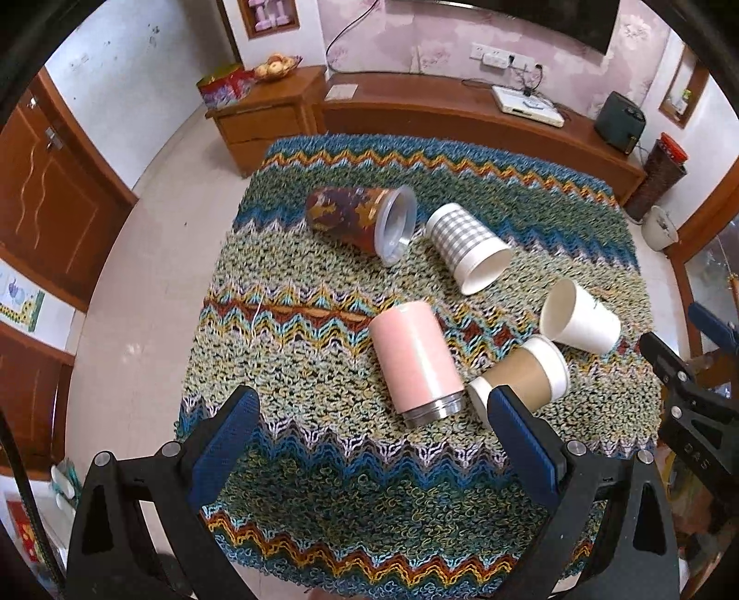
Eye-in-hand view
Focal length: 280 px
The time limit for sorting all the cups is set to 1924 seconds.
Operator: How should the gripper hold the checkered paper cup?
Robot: Gently, so it isn't crushed.
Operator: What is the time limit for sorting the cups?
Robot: The time limit is 1924 seconds.
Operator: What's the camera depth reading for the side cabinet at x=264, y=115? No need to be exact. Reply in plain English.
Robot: 92 centimetres or so.
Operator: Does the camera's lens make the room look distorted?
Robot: Yes, straight edges look curved.
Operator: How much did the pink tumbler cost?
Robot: Can't tell from the photo.
